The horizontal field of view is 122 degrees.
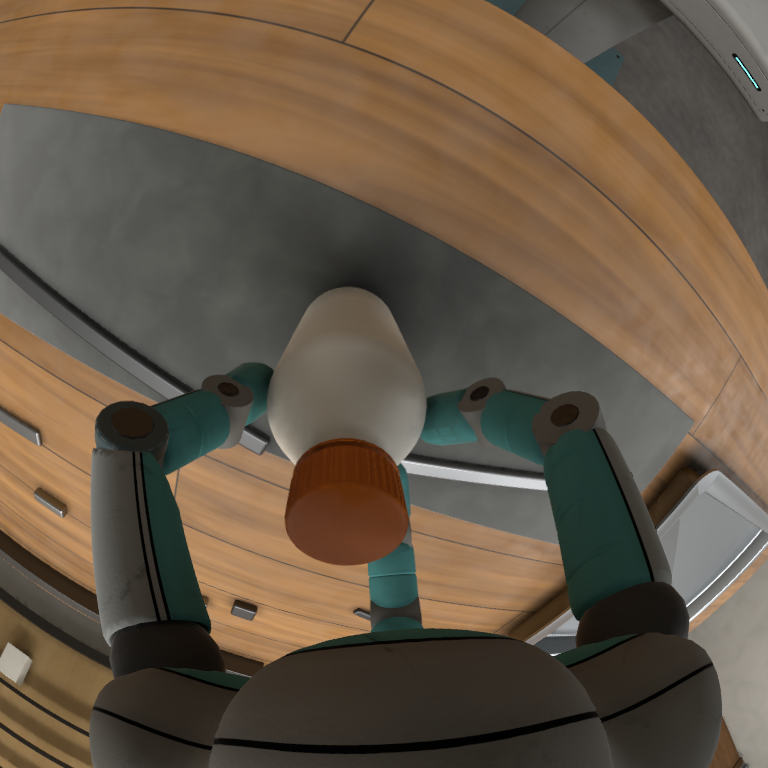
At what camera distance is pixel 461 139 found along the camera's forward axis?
20.5 centimetres

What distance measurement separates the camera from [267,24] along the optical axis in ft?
0.514

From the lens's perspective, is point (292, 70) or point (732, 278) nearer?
point (292, 70)

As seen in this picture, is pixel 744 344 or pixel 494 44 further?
pixel 744 344

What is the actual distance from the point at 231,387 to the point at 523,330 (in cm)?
22.1

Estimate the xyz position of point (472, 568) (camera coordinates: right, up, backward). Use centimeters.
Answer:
(10.8, -22.6, -39.2)

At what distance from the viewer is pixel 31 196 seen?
18.4 cm

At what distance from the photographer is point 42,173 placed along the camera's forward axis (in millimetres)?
177

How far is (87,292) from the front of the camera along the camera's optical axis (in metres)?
0.231

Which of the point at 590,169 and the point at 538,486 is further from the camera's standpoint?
the point at 538,486

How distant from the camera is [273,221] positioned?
0.731 feet

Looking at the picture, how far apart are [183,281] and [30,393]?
26.9cm

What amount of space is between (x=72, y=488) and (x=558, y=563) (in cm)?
65.1

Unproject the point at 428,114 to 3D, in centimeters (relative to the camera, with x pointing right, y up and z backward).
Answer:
(3.0, 18.4, -19.7)

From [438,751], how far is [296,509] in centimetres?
7.1

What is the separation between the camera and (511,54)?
17.3 cm

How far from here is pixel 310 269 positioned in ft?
0.784

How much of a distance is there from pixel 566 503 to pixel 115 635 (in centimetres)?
9.9

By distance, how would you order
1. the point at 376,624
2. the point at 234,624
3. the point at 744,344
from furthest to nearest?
the point at 234,624 → the point at 744,344 → the point at 376,624

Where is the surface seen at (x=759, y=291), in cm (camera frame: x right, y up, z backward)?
(44.4, 10.9, -24.9)

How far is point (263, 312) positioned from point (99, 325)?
0.161 m

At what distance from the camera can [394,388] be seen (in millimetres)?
123

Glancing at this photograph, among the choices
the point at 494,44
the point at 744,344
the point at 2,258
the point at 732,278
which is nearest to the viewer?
the point at 494,44
